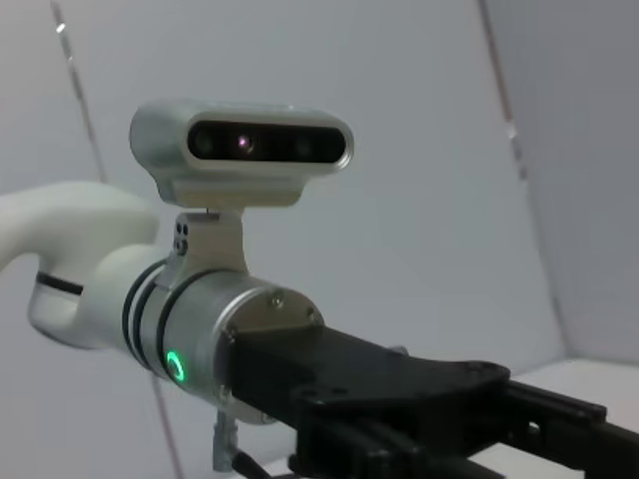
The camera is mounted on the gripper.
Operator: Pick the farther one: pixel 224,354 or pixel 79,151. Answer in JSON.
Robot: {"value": "pixel 79,151"}
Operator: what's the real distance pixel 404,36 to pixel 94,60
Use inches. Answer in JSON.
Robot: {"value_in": 11.6}
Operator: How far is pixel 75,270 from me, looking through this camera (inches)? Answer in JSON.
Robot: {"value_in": 20.4}
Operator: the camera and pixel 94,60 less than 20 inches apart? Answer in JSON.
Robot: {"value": false}
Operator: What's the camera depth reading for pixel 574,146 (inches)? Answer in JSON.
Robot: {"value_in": 33.8}
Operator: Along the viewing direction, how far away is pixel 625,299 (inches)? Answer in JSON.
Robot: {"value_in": 33.5}
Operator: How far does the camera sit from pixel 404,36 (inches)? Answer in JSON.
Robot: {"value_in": 35.8}
